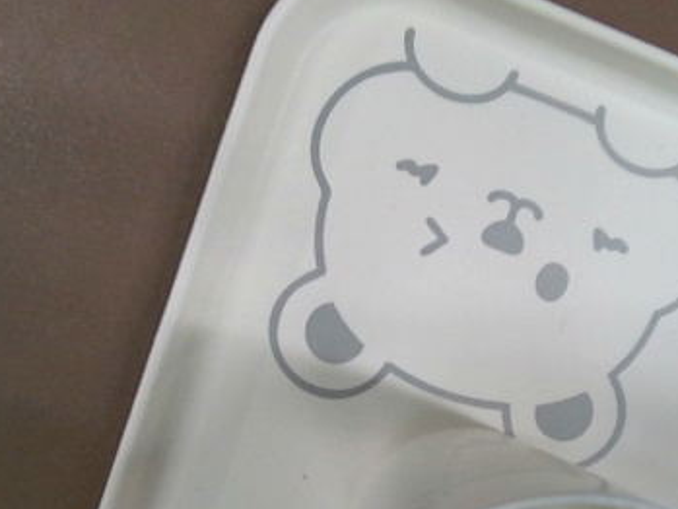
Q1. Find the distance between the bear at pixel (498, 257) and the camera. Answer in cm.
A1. I'd say 18.5 cm.

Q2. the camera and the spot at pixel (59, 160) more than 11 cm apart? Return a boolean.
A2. true

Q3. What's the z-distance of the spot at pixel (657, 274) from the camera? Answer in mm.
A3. It's about 187 mm away.

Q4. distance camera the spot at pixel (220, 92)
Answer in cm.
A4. Maybe 18.7 cm.

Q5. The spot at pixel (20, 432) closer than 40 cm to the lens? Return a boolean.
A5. true

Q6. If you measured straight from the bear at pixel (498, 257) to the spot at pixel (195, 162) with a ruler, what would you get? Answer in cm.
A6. Looks like 7.7 cm.

